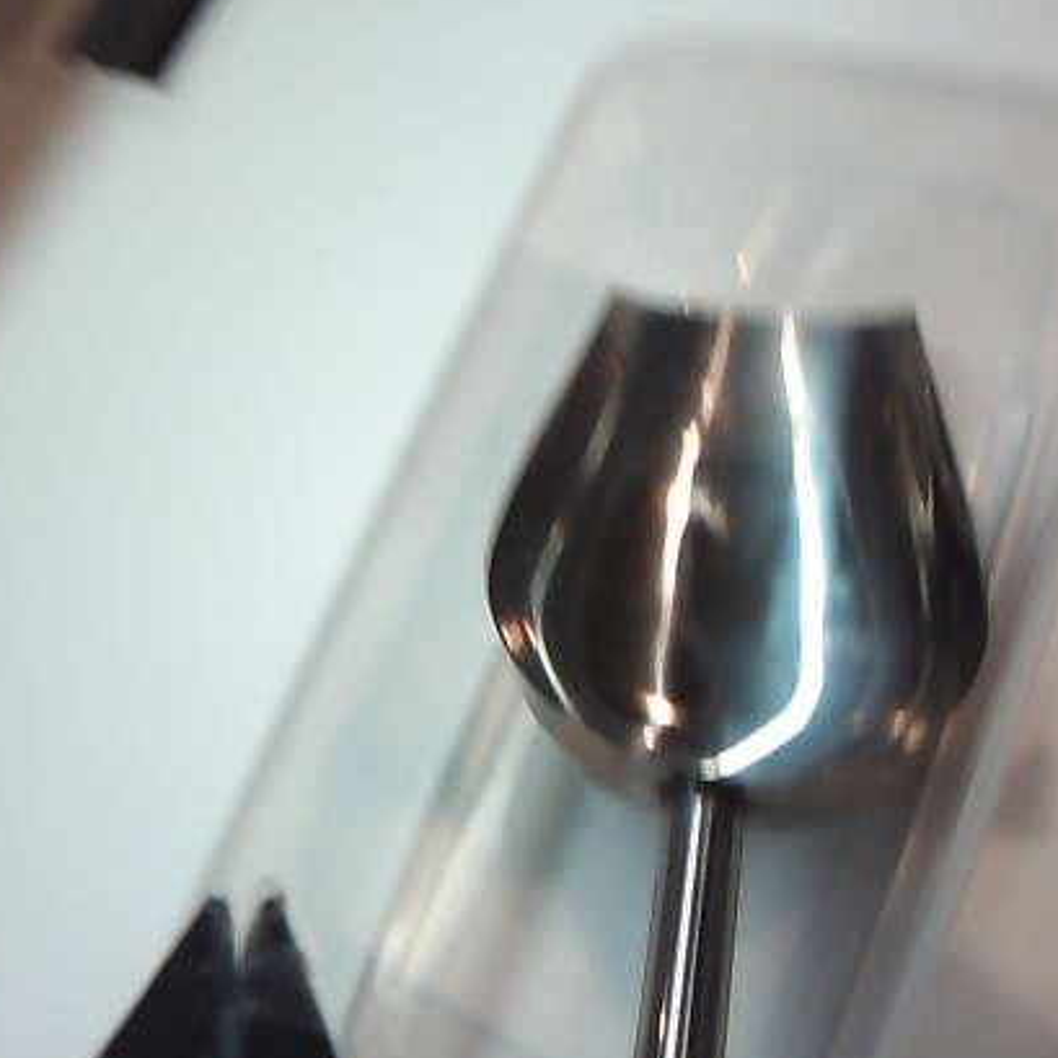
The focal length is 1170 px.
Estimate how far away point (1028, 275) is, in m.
0.366
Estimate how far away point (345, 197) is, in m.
0.450
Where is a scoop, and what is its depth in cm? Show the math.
Pixel: (735, 585)
Edges: (547, 727), (985, 611)
Size in the image = sqrt((985 - 547)**2 + (727 - 611)**2) = 453 px
True size ~ 10.6 cm
Depth = focal length * true size / size in the image = 1170 * 10.6 / 453 = 27.4 cm
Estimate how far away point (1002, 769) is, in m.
0.315
